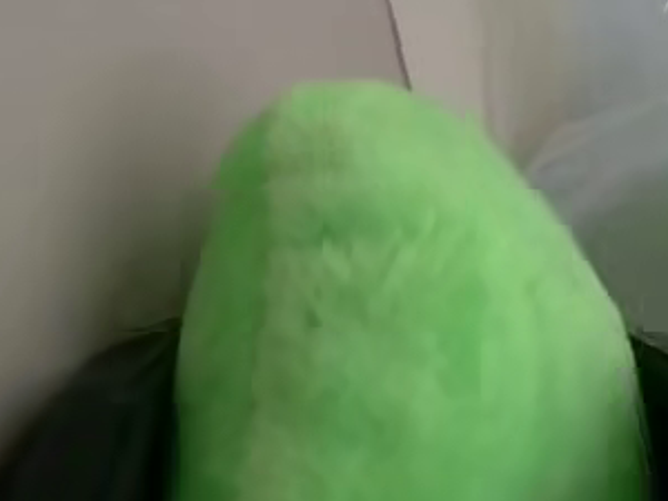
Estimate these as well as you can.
depth to the spot at x=228, y=197 (cm): 8.7
camera proximity the spot at x=604, y=76 vs the spot at x=241, y=312: spot at x=241, y=312
depth at the spot at x=16, y=288 (cm): 7.6
the spot at x=72, y=344 z-depth (cm): 8.0
depth at the spot at x=41, y=92 (cm): 8.4
the spot at x=577, y=370 distance from viewpoint (cm): 7.8
